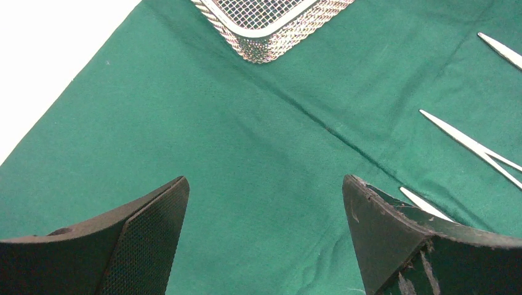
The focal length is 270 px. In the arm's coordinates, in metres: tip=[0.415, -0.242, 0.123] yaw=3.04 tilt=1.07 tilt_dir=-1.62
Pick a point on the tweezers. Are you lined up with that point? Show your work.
Tweezers: at (499, 47)
Where the gripper would land if lowered straight down: (277, 189)
Error right in the image ≈ 0.213 m
Error up in the image ≈ 0.132 m
Image right, in the arm's axes = (cos(yaw), sin(yaw)) = (cos(3.04), sin(3.04)) = (-0.995, 0.101)
Image up, in the arm's axes = (-sin(yaw), cos(yaw)) = (-0.101, -0.995)
Move = error right * image right + error up * image up = 0.213 * (-0.995, 0.101) + 0.132 * (-0.101, -0.995) = (-0.225, -0.110) m
New position = tip + move = (0.415, -0.242) + (-0.225, -0.110) = (0.190, -0.352) m
Length of the move = sqrt((-0.225)^2 + (-0.110)^2) = 0.250 m
Lined up (within 0.02 m)? 0.250 >= 0.02, so no
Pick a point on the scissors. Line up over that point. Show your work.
Scissors: at (484, 153)
Where the gripper would land if lowered straight down: (277, 189)
Error right in the image ≈ 0.187 m
Error up in the image ≈ 0.031 m
Image right, in the arm's axes = (cos(yaw), sin(yaw)) = (cos(3.04), sin(3.04)) = (-0.995, 0.101)
Image up, in the arm's axes = (-sin(yaw), cos(yaw)) = (-0.101, -0.995)
Move = error right * image right + error up * image up = 0.187 * (-0.995, 0.101) + 0.031 * (-0.101, -0.995) = (-0.189, -0.012) m
New position = tip + move = (0.415, -0.242) + (-0.189, -0.012) = (0.226, -0.254) m
Length of the move = sqrt((-0.189)^2 + (-0.012)^2) = 0.189 m
Already lined up (within 0.02 m)? 0.189 >= 0.02, so no
